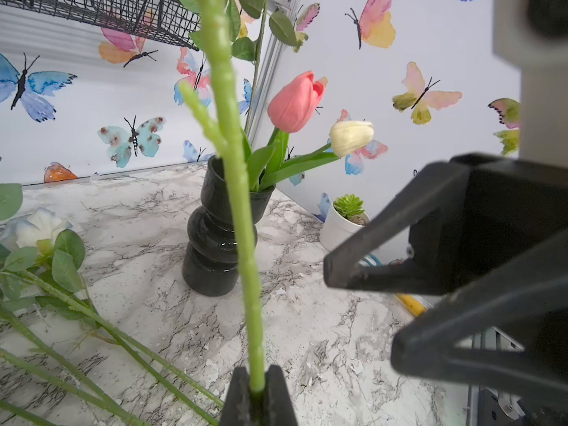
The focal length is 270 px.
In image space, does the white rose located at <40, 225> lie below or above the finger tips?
Above
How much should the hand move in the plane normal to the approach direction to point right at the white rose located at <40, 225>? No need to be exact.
Left 26 cm, then down 7 cm
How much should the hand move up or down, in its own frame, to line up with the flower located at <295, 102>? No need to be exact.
Up 7 cm
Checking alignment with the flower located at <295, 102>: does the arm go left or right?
Right
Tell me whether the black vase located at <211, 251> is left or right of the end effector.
Left
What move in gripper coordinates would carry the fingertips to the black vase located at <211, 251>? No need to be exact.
Left 5 cm, then down 11 cm, then forward 25 cm
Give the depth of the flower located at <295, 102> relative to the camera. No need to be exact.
~20 cm
